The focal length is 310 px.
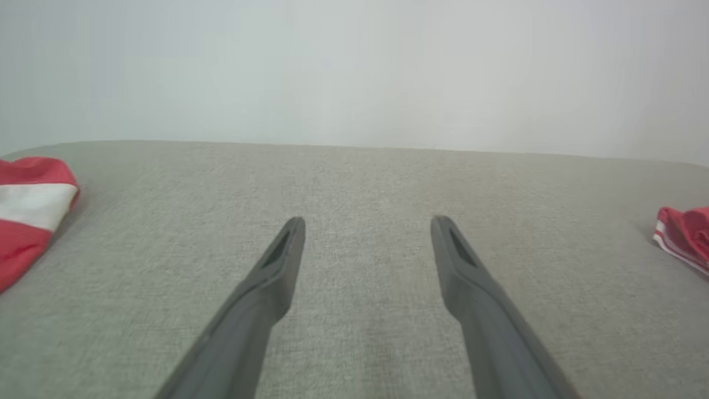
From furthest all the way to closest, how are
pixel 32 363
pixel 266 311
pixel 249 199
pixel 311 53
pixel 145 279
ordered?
pixel 311 53 → pixel 249 199 → pixel 145 279 → pixel 32 363 → pixel 266 311

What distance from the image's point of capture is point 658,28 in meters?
0.493

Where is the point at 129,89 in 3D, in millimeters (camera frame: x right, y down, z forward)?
(-337, -165, 465)

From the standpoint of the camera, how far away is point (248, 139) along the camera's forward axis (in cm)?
52.2

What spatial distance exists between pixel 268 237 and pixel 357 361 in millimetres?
104

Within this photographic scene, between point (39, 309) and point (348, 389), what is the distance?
16.9 cm

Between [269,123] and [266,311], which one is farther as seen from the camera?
[269,123]

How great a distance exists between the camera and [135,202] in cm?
23.6

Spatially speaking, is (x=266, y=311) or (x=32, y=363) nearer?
(x=266, y=311)

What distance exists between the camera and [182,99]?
480mm

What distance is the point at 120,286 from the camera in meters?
0.171

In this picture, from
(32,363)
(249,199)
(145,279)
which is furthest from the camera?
(249,199)

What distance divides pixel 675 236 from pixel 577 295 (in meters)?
0.123

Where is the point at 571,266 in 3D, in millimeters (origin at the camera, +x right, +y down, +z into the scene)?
(153, 47, 207)

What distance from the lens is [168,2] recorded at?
419 mm

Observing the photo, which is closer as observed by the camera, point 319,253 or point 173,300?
point 173,300

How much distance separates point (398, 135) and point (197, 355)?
521mm

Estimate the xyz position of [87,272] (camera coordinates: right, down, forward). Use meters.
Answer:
(-0.158, 0.043, 0.177)

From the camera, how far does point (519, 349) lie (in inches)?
2.28

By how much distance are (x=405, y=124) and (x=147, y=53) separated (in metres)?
0.402

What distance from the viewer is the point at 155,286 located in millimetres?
171

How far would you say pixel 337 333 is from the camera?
0.505 ft

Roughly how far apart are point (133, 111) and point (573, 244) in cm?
59.5
